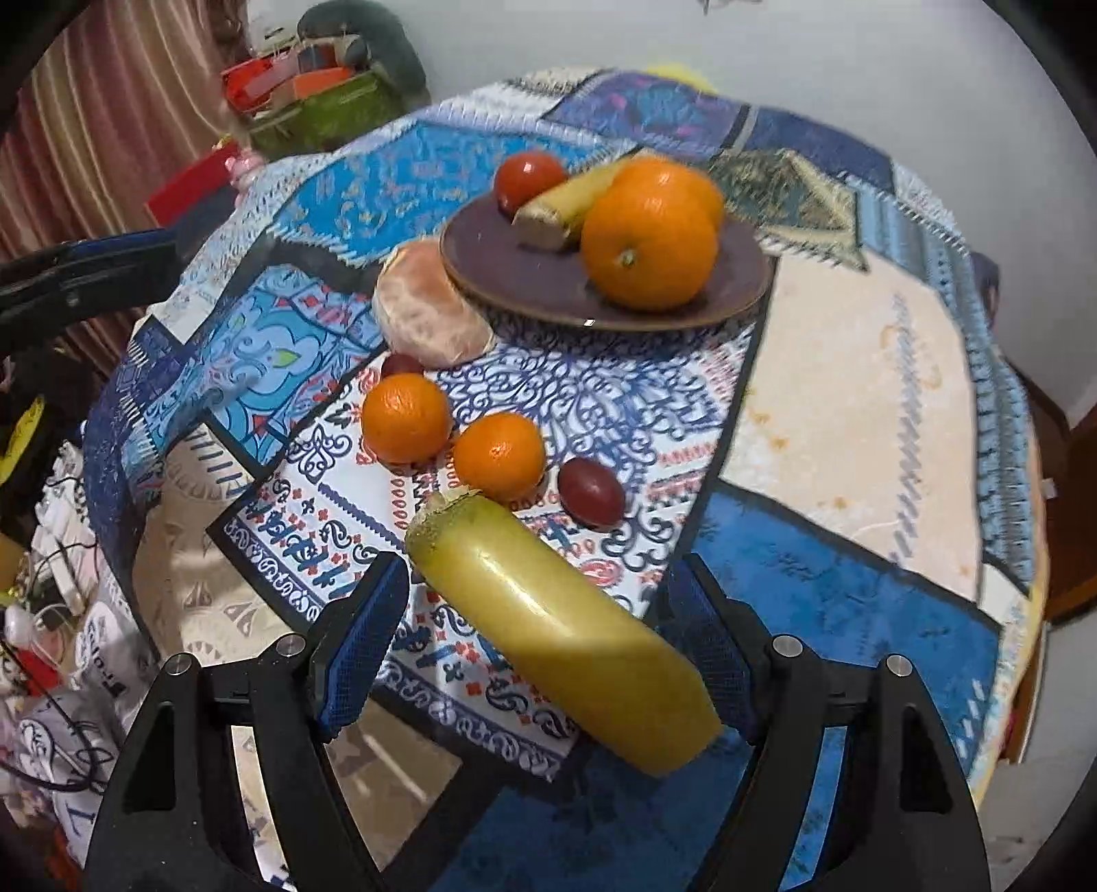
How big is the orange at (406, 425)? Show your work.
Actual span: about 3.5 cm
Endpoints: (406, 372), (406, 463)
Span in the image = 463 - 372 = 91 px
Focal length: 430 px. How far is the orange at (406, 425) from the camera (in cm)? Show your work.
Distance = focal length * actual span / span in the image = 430 * 3.5 / 91 = 16.5 cm
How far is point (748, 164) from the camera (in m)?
0.292
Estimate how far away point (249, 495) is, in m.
0.160
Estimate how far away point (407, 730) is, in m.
0.110
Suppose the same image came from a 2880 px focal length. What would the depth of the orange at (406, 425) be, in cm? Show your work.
Distance = focal length * actual span / span in the image = 2880 * 3.5 / 91 = 110.8 cm
